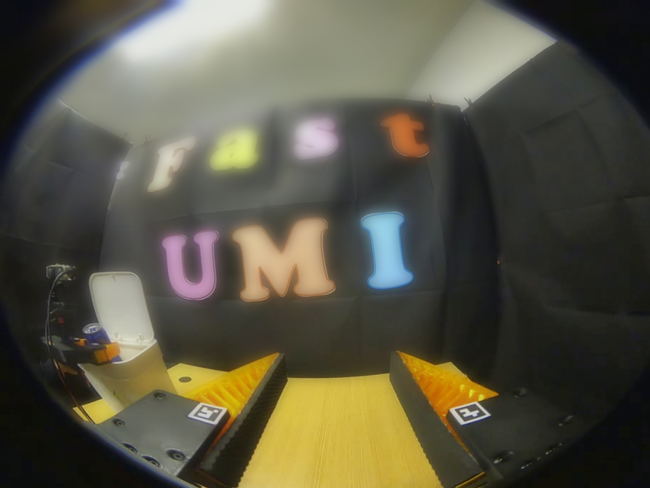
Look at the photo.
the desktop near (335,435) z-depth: 37.5 centimetres.
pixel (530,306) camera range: 58.1 centimetres.
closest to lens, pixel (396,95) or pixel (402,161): Pixel (402,161).
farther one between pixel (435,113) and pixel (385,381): Pixel (435,113).
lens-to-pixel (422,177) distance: 86.6 centimetres.
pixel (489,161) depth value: 80.6 centimetres.
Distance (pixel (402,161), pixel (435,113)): 42.3 centimetres.
